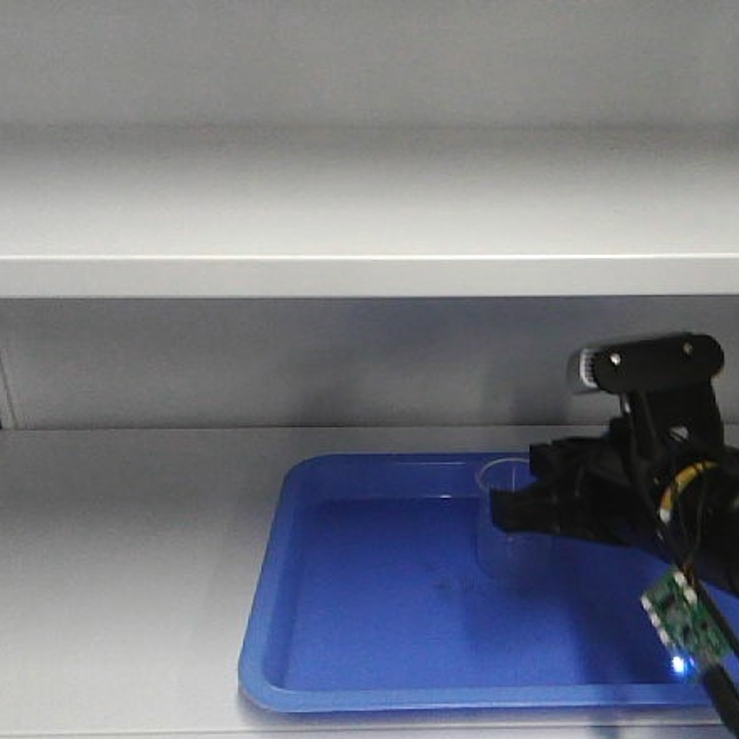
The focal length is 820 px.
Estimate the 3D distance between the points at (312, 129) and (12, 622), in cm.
43.7
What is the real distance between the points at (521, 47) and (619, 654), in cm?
47.3
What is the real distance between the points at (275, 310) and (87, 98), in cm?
23.0
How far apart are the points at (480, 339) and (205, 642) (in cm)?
37.3
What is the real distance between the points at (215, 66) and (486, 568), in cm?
45.5
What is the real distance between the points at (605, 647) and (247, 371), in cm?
42.5
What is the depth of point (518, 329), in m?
0.773
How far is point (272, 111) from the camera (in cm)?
68.3
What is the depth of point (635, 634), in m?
0.545
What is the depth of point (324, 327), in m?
0.764
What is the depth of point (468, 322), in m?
0.769
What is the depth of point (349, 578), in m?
0.590
